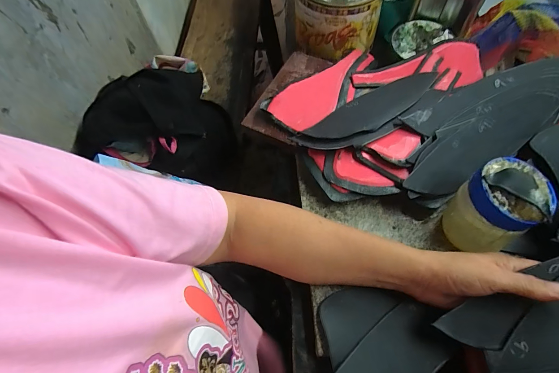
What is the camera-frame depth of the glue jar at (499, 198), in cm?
30.4
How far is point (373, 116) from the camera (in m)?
0.379
